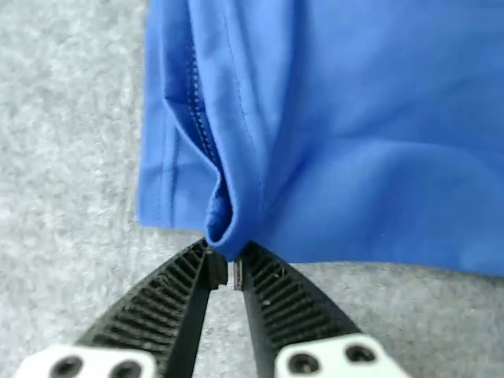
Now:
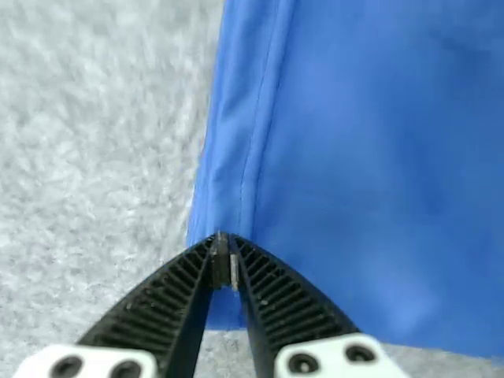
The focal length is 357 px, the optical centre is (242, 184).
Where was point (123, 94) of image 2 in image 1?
[81, 79]
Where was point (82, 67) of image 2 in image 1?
[52, 65]
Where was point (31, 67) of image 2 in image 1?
[18, 71]
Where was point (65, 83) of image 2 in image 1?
[41, 78]
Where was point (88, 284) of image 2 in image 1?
[72, 243]
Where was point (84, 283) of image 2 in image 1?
[69, 242]
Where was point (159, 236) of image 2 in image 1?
[122, 189]
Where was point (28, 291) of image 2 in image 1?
[27, 257]
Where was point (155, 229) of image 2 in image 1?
[118, 184]
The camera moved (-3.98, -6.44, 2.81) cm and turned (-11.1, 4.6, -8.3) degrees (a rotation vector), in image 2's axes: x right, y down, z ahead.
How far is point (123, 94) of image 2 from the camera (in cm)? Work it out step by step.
Match in image 1: (81, 79)
Lens distortion: small
Corrected for the turn = (81, 79) rotated by (11.1, -4.6, 8.3) degrees = (53, -36)
Shift in y = -36 - 94 = -130 px
Pixels from centre = -36 - 184 = -220 px
Depth = (focal length * move down - pixels from centre * move ahead) / shift = (357 * (-6.44) - (-220) * 2.81) / (-130) = (-2299.08 - (-618.2)) / (-130) = -1680.88 / (-130) = 12.9 cm
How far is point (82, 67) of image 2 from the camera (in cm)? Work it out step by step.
Match in image 1: (52, 65)
Lens distortion: small
Corrected for the turn = (52, 65) rotated by (11.1, -4.6, 8.3) degrees = (19, -60)
Shift in y = -60 - 67 = -127 px
Pixels from centre = -60 - 184 = -244 px
Depth = (focal length * move down - pixels from centre * move ahead) / shift = (357 * (-6.44) - (-244) * 2.81) / (-127) = (-2299.08 - (-685.64)) / (-127) = -1613.44 / (-127) = 12.7 cm
